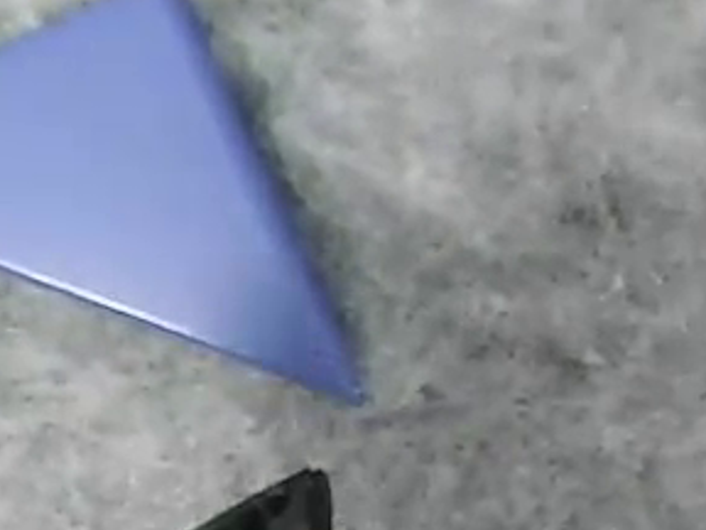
Input: What's the distance from my viewpoint to the point at <170, 499> in meters?
Output: 0.130
Input: What's the distance from my viewpoint to the indigo triangle located at <74, 185> in meters?
Output: 0.118
Input: What's the distance from my viewpoint to the point at <584, 396> in meters?
Output: 0.129
